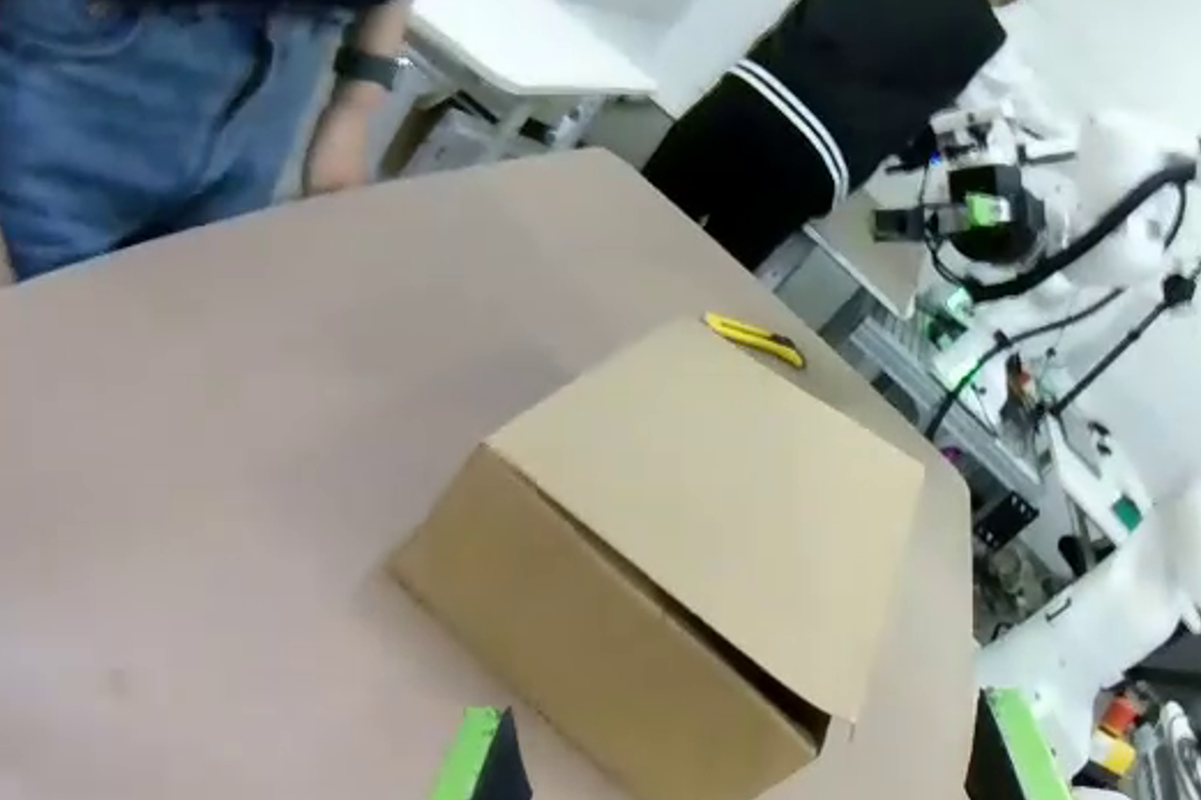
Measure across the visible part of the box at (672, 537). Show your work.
Physical size ≈ 18.2 cm
Edge pixels: (529, 410), (860, 703)
Apparent size = √((860 - 529)² + (703 - 410)²) = 442 px
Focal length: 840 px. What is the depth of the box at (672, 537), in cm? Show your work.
Distance = focal length × physical size / apparent size = 840 × 18.2 / 442 = 34.6 cm
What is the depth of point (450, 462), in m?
0.425
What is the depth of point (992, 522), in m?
1.875
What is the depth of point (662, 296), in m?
0.739
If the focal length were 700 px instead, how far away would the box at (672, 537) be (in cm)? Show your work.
Distance = focal length × physical size / apparent size = 700 × 18.2 / 442 = 28.8 cm
